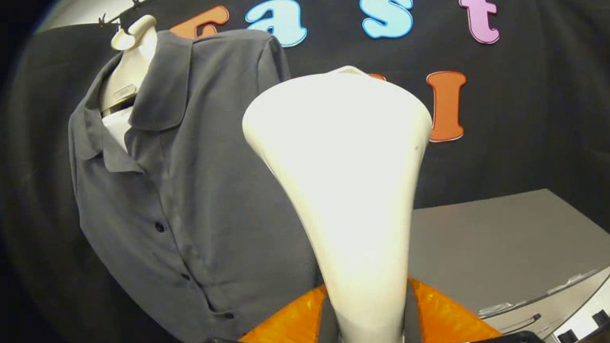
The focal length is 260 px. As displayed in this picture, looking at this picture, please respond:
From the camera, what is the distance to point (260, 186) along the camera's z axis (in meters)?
0.328

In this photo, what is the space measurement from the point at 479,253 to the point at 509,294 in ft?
0.400

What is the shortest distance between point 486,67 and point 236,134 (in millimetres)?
1065

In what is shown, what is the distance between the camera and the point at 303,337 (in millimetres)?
82

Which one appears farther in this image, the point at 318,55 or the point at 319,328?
the point at 318,55

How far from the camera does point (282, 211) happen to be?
331 mm

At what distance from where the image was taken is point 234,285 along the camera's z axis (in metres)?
0.360

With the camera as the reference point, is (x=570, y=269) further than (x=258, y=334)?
Yes

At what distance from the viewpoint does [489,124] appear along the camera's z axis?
35.43 inches

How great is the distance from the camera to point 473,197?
103.3 cm

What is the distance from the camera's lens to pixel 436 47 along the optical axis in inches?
32.08

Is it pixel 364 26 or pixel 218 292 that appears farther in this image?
pixel 364 26

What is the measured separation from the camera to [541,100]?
80.7 centimetres

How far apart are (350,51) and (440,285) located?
897 millimetres

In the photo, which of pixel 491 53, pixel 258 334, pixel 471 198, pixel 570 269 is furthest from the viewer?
pixel 471 198

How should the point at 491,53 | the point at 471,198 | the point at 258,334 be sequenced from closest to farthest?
1. the point at 258,334
2. the point at 491,53
3. the point at 471,198

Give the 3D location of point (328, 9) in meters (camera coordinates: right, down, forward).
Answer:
(0.040, -0.700, 0.804)

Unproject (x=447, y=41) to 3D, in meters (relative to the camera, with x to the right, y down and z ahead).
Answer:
(0.524, -0.612, 0.799)

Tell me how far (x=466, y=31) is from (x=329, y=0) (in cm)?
57.4

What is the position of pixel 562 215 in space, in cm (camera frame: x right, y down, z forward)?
(59.2, 11.9, 37.4)

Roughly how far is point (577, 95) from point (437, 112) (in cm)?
75.3

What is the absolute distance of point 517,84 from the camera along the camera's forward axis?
81.2 centimetres

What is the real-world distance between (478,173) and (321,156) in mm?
1174
